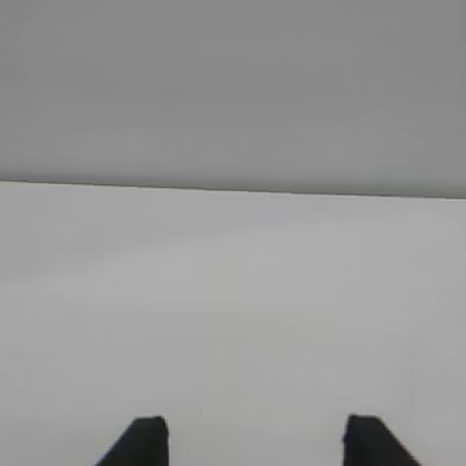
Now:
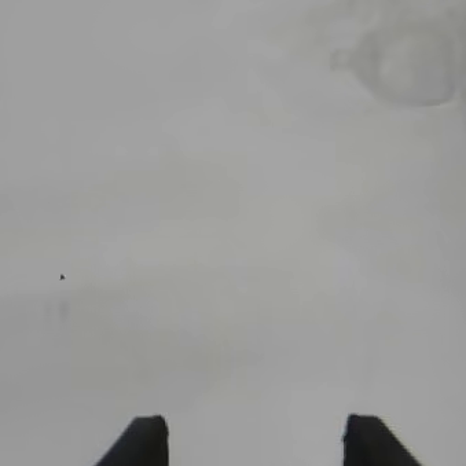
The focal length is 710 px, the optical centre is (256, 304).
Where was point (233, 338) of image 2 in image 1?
out of view
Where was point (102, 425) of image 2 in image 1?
out of view
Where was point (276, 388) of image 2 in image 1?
out of view
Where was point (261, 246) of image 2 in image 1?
out of view
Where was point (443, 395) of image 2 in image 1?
out of view
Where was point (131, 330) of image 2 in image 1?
out of view
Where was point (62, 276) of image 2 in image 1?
out of view
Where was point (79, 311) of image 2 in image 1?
out of view
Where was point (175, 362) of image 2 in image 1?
out of view
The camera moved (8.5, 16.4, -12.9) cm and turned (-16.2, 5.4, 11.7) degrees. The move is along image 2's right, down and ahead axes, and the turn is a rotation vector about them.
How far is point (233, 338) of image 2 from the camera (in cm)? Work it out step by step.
Match in image 1: out of view, so can't triangulate
Depth ≈ 39.2 cm
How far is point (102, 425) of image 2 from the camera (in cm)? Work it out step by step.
Match in image 1: out of view, so can't triangulate
Depth ≈ 37.5 cm
